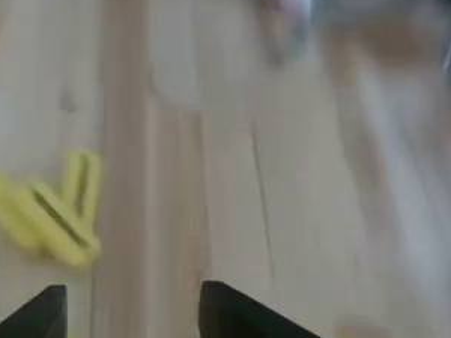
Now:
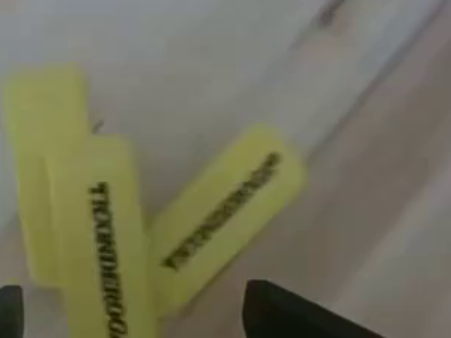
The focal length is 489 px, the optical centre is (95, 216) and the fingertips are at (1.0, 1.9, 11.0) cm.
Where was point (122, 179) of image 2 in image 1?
[38, 184]
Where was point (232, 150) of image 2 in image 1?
[69, 158]
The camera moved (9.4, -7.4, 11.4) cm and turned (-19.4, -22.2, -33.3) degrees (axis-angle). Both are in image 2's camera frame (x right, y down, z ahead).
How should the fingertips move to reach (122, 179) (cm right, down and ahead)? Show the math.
Same point in image 1: (38, 184)
Lens distortion: small
Corrected for the turn = (38, 184) rotated by (19.4, 22.2, 33.3) degrees = (309, 39)
Disparity in x = 309 - 122 = 187 px
Pixels from centre = 309 - 95 = 214 px
Depth = (focal length * move right - pixels from centre * move ahead) / disparity = (489 * 9.4 - 214 * 11.4) / 187 = (4596.6 - 2439.6) / 187 = 2157 / 187 = 11.5 cm
Right of the camera = (x - centre x) * depth / focal length = (122 - 95) * 11.5 / 489 = 0.6 cm
Down from the camera = (y - centre y) * depth / focal length = (179 - 216) * 11.5 / 489 = -0.9 cm
Offset = (right, down, depth) - fingertips = (0.6, -0.9, 11.5) - (1.0, 1.9, 11.0) = (-0.4, -2.8, 0.5) cm
Between the fingers? no
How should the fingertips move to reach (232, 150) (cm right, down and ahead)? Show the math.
Same point in image 1: (69, 158)
Lens distortion: small
Corrected for the turn = (69, 158) rotated by (19.4, 22.2, 33.3) degrees = (362, 28)
Disparity in x = 362 - 232 = 130 px
Pixels from centre = 362 - 95 = 267 px
Depth = (focal length * move right - pixels from centre * move ahead) / disparity = (489 * 9.4 - 267 * 11.4) / 130 = (4596.6 - 3043.8) / 130 = 1552.8 / 130 = 11.9 cm
Right of the camera = (x - centre x) * depth / focal length = (232 - 95) * 11.9 / 489 = 3.3 cm
Down from the camera = (y - centre y) * depth / focal length = (150 - 216) * 11.9 / 489 = -1.6 cm
Offset = (right, down, depth) - fingertips = (3.3, -1.6, 11.9) - (1.0, 1.9, 11.0) = (2.3, -3.5, 0.9) cm
Between the fingers? no
